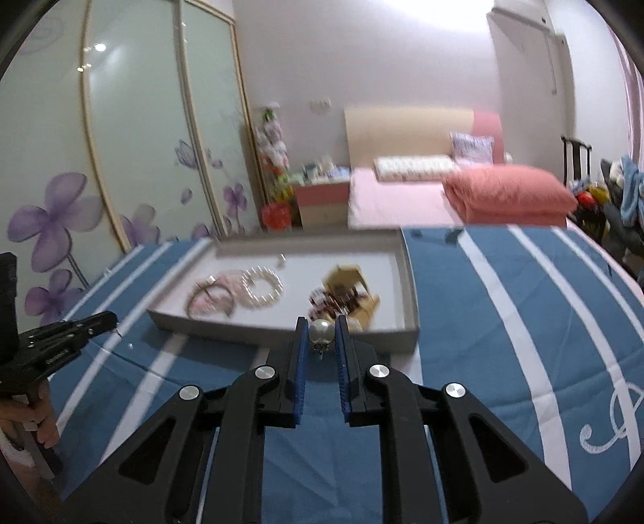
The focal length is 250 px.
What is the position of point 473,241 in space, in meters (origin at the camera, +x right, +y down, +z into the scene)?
(0.255, -0.034, 0.362)

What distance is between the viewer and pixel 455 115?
165.0 centimetres

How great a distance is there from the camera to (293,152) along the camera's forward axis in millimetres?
2130

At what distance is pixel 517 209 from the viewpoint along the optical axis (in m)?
0.870

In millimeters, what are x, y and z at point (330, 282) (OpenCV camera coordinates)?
(10, 23, 278)

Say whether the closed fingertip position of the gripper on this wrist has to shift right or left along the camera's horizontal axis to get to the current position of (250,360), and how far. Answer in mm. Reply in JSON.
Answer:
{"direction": "left", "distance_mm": 74}

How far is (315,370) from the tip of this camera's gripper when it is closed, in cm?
10.6

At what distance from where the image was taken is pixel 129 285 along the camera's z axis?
1.312 feet

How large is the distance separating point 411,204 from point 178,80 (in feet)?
5.429

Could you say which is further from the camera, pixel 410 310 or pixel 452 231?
pixel 452 231

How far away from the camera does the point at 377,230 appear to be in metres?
0.371

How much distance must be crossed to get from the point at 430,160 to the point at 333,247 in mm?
1819

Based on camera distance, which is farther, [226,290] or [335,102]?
[335,102]

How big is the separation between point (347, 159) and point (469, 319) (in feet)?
6.936

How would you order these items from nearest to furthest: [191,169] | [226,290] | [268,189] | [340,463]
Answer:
1. [340,463]
2. [226,290]
3. [191,169]
4. [268,189]

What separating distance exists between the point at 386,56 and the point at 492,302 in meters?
2.247

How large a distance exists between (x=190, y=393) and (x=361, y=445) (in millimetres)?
144

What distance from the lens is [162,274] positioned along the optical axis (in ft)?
1.377

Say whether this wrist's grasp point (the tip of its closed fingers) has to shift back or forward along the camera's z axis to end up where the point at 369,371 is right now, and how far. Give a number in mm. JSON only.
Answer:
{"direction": "back", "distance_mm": 52}

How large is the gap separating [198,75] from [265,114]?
0.729 metres

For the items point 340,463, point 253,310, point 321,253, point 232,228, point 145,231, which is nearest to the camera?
point 340,463

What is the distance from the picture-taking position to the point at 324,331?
118 millimetres

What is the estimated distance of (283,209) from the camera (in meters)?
2.069

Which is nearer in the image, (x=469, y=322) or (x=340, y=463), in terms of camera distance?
(x=340, y=463)

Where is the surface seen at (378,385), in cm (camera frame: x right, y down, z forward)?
(1.8, 4.0, 7.2)

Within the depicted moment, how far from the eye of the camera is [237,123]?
1.830m

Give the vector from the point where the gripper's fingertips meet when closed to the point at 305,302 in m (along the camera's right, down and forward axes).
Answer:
(-0.021, 0.013, 0.168)
